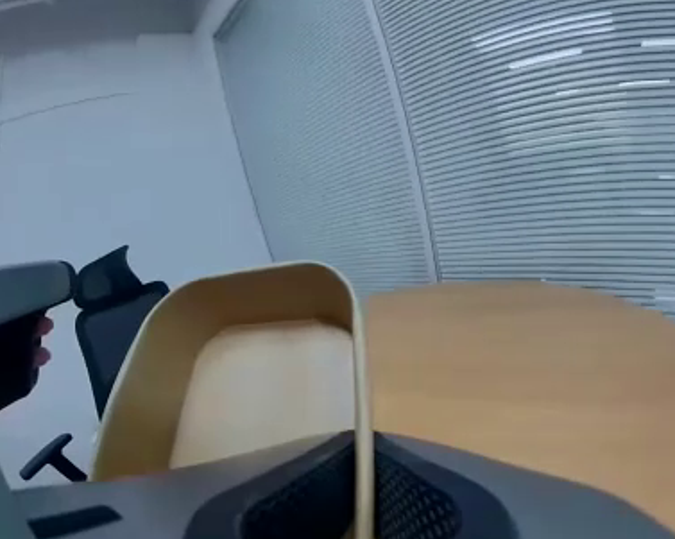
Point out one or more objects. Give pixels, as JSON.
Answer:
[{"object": "thin wall", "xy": [362, 441]}]

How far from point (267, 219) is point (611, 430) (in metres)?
1.700

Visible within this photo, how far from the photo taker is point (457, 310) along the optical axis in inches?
23.59

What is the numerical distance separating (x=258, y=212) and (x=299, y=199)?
17.09 inches

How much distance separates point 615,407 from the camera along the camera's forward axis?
0.199 metres

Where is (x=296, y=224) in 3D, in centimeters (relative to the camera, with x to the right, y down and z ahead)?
(-22.0, -24.0, 145.2)

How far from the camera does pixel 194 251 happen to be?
156.6 cm

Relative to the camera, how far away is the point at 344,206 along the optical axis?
116.9cm

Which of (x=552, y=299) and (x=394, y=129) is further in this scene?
(x=394, y=129)

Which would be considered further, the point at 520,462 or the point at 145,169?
the point at 145,169

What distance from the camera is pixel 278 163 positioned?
1399 millimetres

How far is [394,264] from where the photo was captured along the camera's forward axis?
1077 millimetres

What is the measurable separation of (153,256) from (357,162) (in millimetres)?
1255

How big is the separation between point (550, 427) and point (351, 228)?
3.420 feet

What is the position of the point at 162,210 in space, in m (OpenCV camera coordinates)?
(-1.032, -0.364, 1.482)

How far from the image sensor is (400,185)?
0.947 metres

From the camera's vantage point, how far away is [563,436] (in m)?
0.204

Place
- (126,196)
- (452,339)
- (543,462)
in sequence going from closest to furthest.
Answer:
(543,462) < (452,339) < (126,196)
